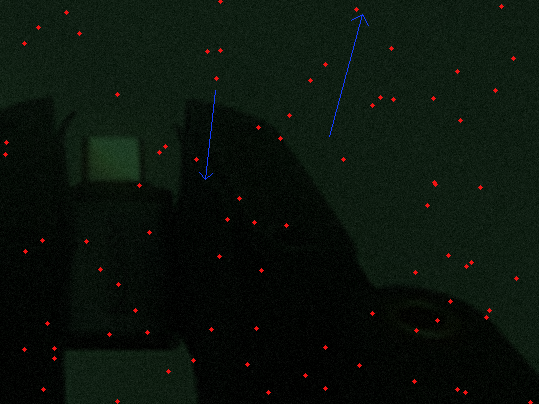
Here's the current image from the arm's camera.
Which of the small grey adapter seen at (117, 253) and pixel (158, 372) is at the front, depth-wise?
small grey adapter seen at (117, 253)
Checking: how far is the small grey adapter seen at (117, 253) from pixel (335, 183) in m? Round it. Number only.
0.08
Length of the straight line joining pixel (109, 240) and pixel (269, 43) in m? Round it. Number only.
0.09
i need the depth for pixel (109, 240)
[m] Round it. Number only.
0.09
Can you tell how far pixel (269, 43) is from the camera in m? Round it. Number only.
0.18
